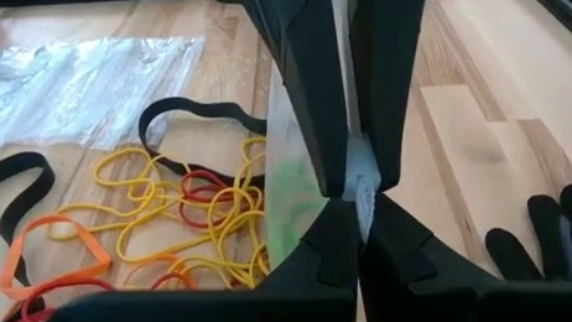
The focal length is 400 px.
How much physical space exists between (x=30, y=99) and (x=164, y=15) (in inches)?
7.17

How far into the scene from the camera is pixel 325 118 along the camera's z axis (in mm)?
87

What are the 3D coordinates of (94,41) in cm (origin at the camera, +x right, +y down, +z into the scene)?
(-21.0, -13.3, 45.1)

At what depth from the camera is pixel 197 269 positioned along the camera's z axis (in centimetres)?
24.4

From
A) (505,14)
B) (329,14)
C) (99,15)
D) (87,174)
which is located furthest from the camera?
(99,15)

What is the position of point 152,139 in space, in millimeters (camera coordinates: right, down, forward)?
(-105, -18, 328)

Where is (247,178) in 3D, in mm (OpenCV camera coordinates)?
(-26, 12, 280)

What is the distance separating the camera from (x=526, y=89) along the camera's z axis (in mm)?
335

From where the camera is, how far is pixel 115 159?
316mm

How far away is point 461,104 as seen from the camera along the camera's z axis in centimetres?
32.8

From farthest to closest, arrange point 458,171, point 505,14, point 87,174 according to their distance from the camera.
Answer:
point 505,14 > point 87,174 > point 458,171

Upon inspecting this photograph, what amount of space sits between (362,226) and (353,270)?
0.02 m

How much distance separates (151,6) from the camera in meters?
0.51

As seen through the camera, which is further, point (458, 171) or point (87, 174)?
point (87, 174)

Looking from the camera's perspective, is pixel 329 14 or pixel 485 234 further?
pixel 485 234

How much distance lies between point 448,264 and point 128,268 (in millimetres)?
226

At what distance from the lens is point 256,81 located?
376 mm

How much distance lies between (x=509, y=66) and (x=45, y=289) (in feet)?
1.31

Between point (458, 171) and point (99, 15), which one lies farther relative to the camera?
point (99, 15)

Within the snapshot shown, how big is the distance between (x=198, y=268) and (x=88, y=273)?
0.06m

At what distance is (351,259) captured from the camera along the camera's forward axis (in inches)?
2.61

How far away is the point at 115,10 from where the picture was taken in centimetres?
50.7
